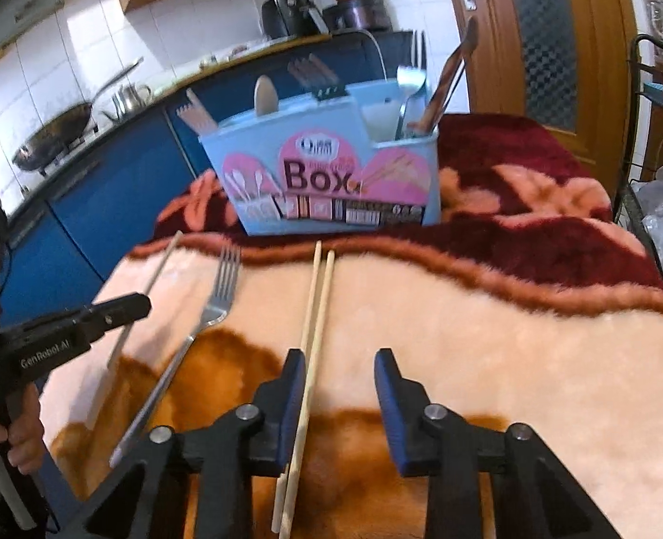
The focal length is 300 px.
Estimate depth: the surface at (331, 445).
I'd say 0.118m.

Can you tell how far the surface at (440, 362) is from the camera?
Depth: 0.134m.

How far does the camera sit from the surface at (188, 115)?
Looks like 0.188m.

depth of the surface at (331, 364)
I'd say 0.151m.

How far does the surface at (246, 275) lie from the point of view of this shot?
0.225m or so.

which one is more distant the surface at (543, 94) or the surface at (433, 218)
The surface at (543, 94) is the farther one.

